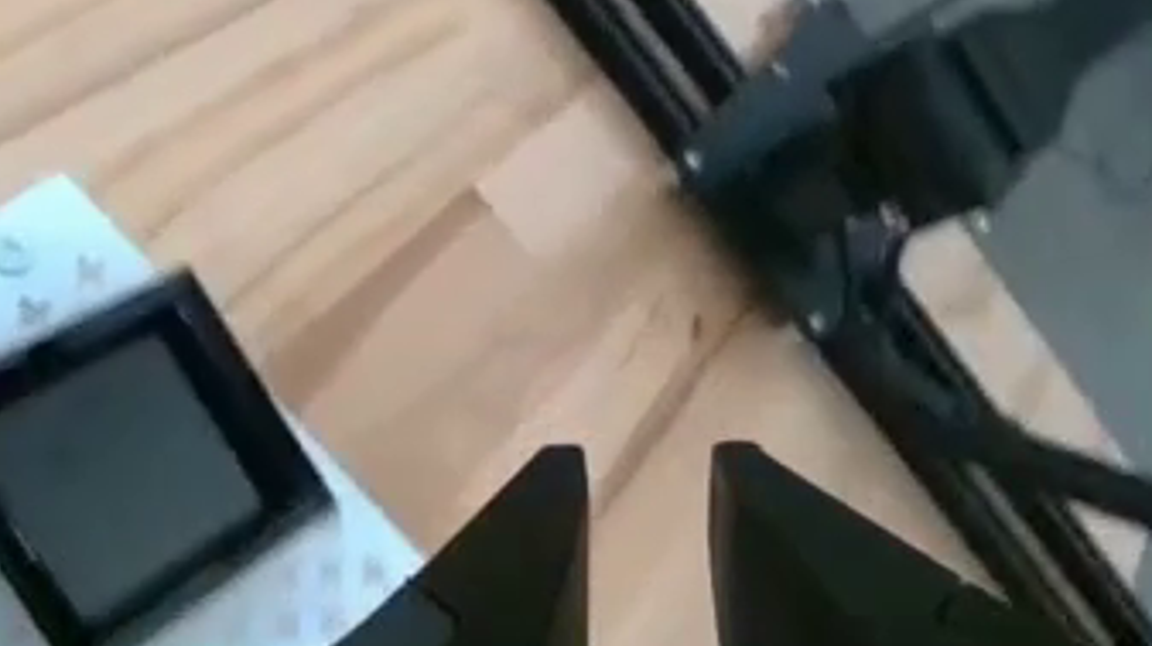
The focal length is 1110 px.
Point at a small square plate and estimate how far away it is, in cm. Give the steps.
Location: (111, 442)
Edges: (44, 340), (207, 593)
Size in the image = √((207 − 44)² + (593 − 340)²) = 301 px
Actual size ≈ 6.1 cm
Distance from the camera = focal length × actual size ÷ size in the image = 1110 × 6.1 ÷ 301 = 22.5 cm
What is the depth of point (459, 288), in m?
0.475
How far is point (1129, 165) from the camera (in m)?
2.828
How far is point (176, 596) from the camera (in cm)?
22.3
